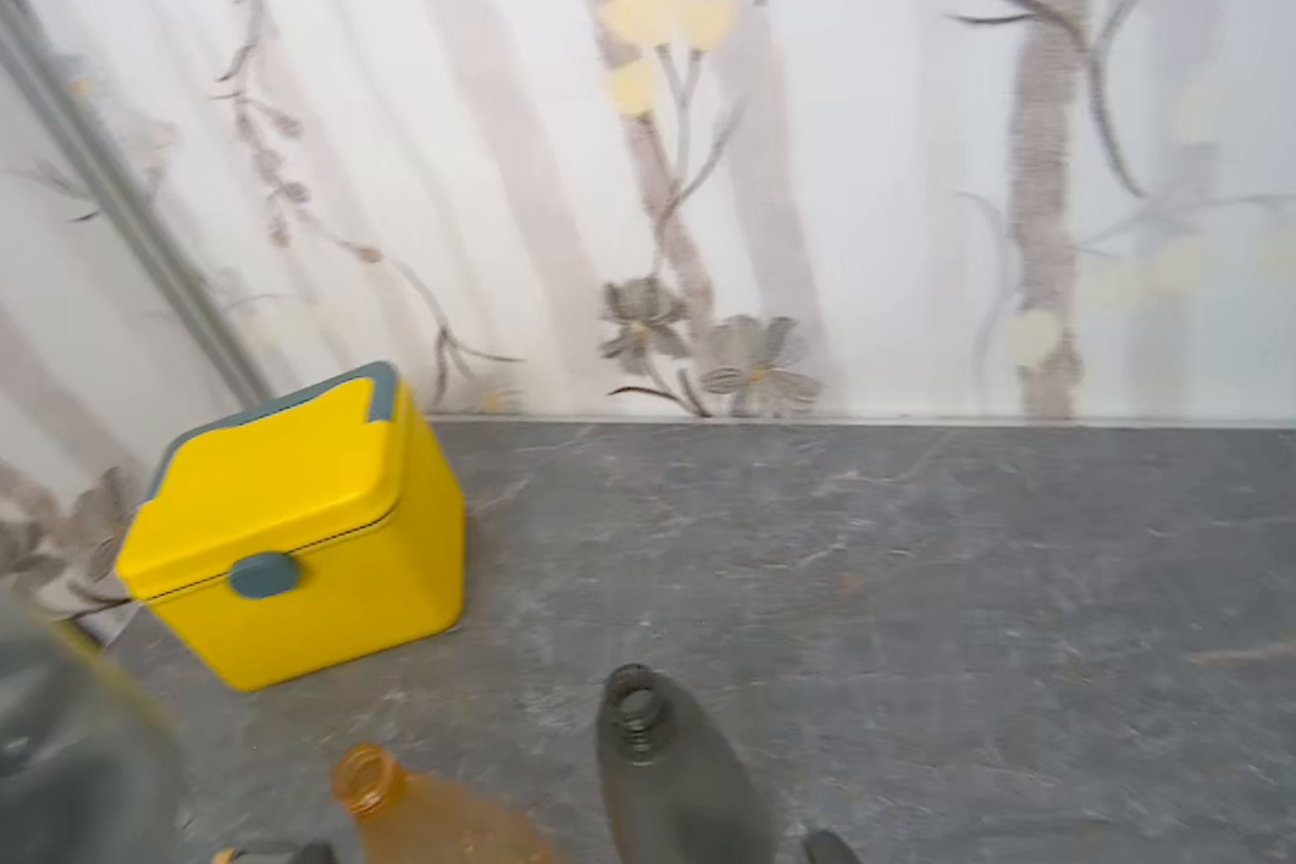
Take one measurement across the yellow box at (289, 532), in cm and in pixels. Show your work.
Real size ≈ 19.3 cm
Edge pixels: (245, 413), (337, 661)
Size in the image = √((337 − 245)² + (661 − 413)²) = 265 px
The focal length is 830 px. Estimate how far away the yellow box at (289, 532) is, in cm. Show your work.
Distance = focal length × real size / size in the image = 830 × 19.3 / 265 = 60.4 cm
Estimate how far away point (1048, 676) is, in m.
0.464
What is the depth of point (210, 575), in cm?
57.3
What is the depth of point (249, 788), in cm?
58.9
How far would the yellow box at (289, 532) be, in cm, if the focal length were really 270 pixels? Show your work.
Distance = focal length × real size / size in the image = 270 × 19.3 / 265 = 19.7 cm
